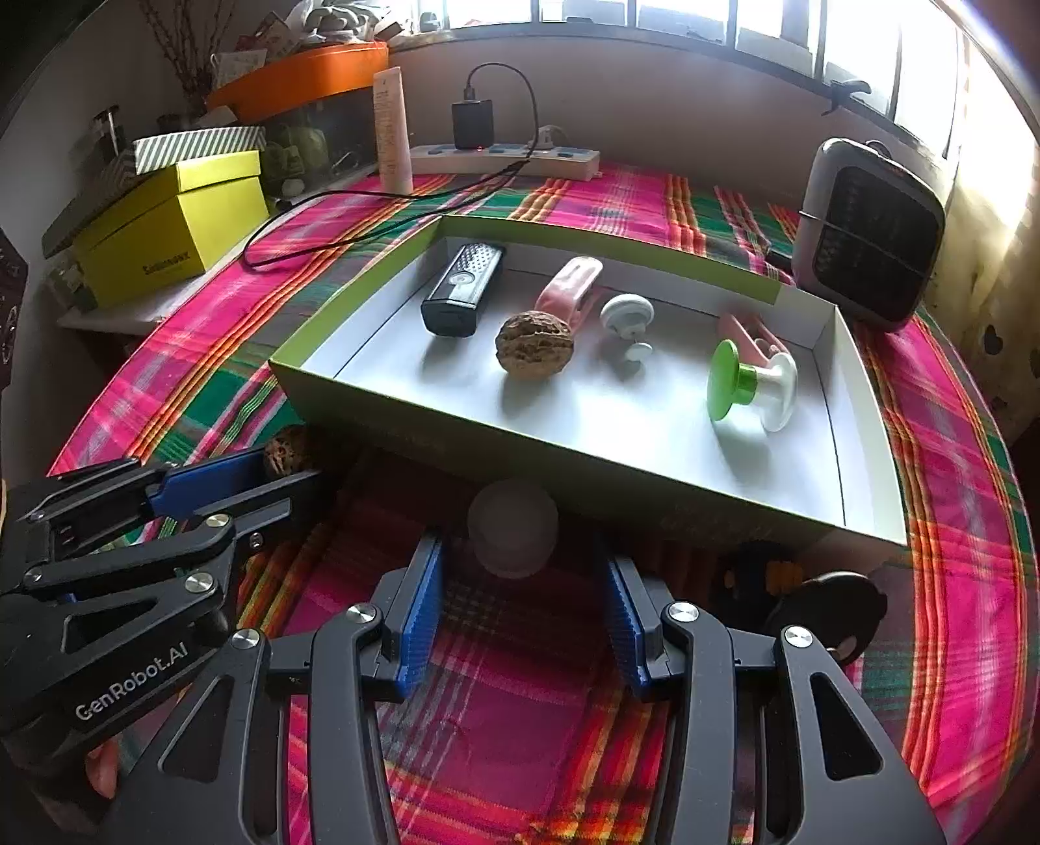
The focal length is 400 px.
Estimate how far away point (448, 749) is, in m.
0.086
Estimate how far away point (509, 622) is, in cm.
11.1
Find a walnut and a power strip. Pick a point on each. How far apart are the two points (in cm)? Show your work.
Walnut: pixel (536, 341), depth ≈ 15.1 cm
Power strip: pixel (561, 162), depth ≈ 35.5 cm
Offset across the image ≈ 25.9 cm
Depth offset = 35.5 - 15.1 = 20.4 cm
Distance = sqrt(offset across the image^2 + depth offset^2) = sqrt(25.9^2 + 20.4^2) = 33.0 cm
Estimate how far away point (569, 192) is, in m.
0.332
